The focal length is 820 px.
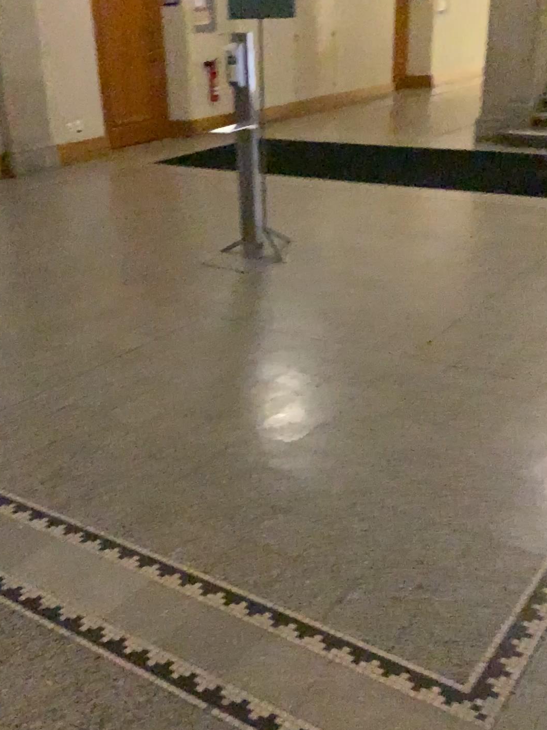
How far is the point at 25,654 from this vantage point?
6.68ft

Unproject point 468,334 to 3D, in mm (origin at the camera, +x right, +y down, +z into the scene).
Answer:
(960, -149, 4051)

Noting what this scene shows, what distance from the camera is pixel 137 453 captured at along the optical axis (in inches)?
119

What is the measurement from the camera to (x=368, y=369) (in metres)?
3.70

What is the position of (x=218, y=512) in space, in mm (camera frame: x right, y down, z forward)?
(-181, 480, 2648)

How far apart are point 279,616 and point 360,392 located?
4.79 feet

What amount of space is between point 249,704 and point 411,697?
1.25 ft

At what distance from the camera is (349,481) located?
9.21 feet

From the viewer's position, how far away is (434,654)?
2.02 m

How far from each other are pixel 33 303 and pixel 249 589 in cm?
288

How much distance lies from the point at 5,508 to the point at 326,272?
2818mm

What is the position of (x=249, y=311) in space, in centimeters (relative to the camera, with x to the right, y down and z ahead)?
(-13, -29, 444)

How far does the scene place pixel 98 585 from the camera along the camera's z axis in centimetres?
230

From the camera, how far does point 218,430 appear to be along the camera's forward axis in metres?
3.18

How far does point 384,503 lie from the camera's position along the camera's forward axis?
2.67 m

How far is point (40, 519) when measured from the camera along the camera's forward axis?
262cm
